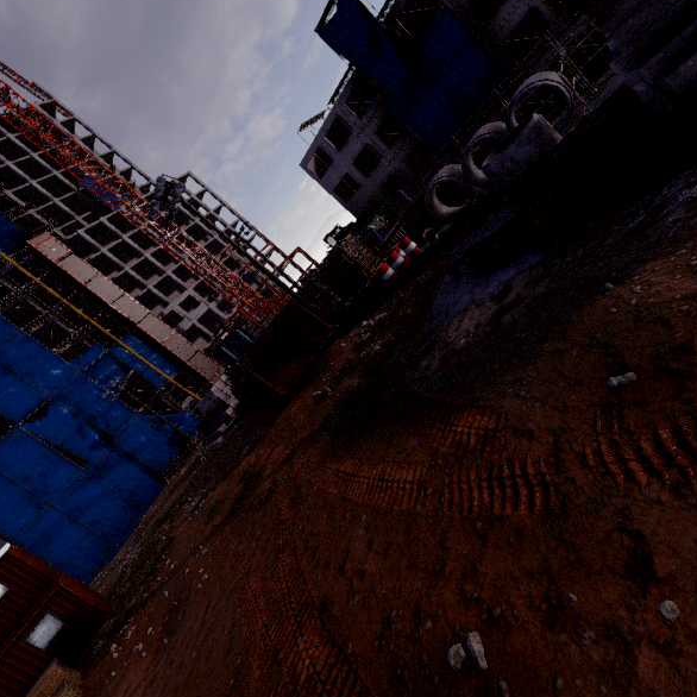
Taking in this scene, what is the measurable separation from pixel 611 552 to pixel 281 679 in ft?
13.9

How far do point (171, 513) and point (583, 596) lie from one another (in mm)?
24839

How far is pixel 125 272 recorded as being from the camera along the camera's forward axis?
55.3 m

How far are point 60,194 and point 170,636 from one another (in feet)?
250

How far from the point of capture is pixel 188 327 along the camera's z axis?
186 feet

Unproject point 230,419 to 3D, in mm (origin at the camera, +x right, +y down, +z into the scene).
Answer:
(-8776, 5217, 27957)

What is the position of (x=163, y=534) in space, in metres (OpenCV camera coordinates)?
(-9.33, 9.35, 19.02)

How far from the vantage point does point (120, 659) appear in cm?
1080

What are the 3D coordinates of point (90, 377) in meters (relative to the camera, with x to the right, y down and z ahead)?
(-31.17, 3.51, 45.24)

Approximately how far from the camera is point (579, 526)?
306 cm

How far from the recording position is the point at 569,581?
2.85 meters

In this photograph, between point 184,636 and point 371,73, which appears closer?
point 184,636

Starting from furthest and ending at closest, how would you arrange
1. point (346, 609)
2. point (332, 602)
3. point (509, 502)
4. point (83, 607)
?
point (83, 607) > point (332, 602) > point (346, 609) > point (509, 502)

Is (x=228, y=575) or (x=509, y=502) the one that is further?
(x=228, y=575)

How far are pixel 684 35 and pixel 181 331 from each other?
191 ft

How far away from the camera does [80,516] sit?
129 feet

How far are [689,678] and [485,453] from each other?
8.31ft

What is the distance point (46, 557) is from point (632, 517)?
164 feet

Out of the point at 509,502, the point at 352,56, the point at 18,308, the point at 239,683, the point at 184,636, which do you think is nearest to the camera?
the point at 509,502

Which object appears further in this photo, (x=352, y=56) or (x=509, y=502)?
(x=352, y=56)

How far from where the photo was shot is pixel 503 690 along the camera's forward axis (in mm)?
2609

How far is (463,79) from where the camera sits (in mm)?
31054

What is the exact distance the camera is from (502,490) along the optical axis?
393 cm
